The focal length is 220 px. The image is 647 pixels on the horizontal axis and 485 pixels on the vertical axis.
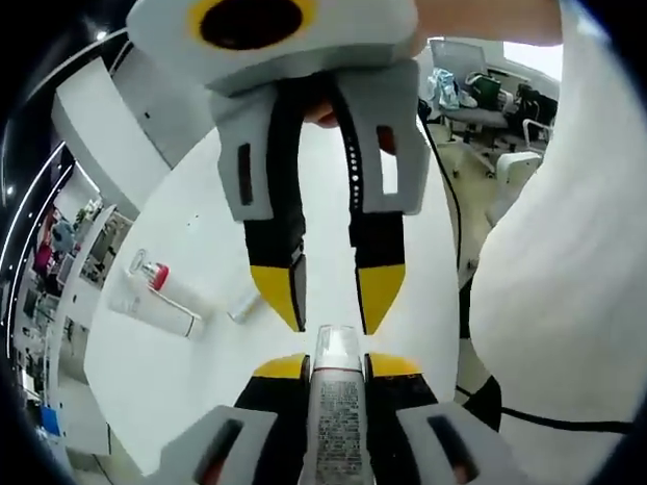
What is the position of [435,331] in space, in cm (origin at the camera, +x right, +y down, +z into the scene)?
(13.6, 10.7, 22.7)

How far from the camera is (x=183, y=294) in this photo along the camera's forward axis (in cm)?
27.1

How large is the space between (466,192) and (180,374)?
1658 mm

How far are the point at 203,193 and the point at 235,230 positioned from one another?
0.923ft

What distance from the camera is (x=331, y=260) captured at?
13.02 inches

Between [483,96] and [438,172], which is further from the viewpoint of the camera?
[483,96]

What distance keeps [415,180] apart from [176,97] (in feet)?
10.681

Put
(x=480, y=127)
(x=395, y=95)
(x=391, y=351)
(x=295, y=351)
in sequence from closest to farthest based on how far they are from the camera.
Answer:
(x=395, y=95)
(x=391, y=351)
(x=295, y=351)
(x=480, y=127)

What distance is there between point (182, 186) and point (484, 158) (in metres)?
1.848

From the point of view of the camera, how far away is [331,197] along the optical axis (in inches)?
16.33

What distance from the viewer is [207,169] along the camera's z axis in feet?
2.347

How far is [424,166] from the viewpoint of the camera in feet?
0.276

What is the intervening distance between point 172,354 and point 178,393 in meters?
0.080

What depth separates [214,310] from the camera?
13.20 inches

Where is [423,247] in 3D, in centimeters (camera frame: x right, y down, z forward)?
(14.7, 0.6, 29.9)

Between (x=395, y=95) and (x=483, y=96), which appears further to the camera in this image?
(x=483, y=96)

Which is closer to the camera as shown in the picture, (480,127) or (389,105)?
(389,105)

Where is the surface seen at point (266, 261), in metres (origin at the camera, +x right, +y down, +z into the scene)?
(-0.029, 0.010, 0.111)

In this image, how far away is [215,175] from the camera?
64.8cm

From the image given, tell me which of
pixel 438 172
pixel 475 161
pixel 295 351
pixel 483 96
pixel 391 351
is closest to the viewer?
pixel 391 351

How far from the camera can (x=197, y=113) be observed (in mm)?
2153

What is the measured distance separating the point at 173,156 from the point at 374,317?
149.71 inches

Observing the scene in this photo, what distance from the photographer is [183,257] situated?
44.7 centimetres
